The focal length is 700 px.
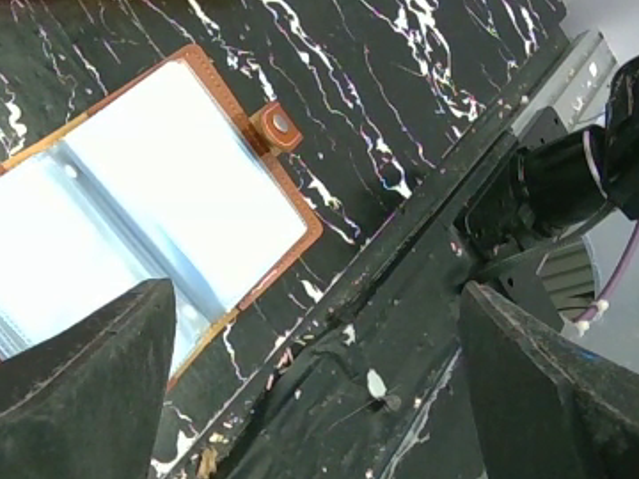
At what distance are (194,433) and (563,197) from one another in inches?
11.84

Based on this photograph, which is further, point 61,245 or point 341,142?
point 341,142

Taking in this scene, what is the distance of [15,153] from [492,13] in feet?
1.405

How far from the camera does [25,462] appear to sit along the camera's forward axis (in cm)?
7.5

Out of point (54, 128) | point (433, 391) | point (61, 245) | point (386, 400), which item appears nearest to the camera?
point (61, 245)

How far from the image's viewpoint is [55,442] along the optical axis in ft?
0.275

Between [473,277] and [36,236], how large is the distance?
28.0 centimetres

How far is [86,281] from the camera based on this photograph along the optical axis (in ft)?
0.836

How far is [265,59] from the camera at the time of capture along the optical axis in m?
0.366

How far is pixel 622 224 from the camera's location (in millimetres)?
615

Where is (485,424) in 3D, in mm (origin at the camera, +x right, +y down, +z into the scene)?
(30, 34, 127)

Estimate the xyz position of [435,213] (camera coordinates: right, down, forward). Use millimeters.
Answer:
(73, -16, 434)

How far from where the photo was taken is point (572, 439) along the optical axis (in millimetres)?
84

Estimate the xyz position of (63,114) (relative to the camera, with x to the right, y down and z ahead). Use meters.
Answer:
(-0.103, -0.051, 0.279)

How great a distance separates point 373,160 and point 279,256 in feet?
0.398

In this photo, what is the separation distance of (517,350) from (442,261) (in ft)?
1.064

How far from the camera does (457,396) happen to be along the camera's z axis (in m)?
0.394

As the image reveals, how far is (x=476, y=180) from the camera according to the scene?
1.564 feet

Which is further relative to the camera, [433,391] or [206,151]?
[433,391]

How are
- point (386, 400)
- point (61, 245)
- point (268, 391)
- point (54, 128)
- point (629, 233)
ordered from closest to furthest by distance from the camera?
point (61, 245) < point (54, 128) < point (268, 391) < point (386, 400) < point (629, 233)

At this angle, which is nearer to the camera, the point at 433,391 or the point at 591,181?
the point at 433,391

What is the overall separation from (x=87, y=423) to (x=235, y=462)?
20.9 centimetres

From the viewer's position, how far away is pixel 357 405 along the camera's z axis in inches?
13.60
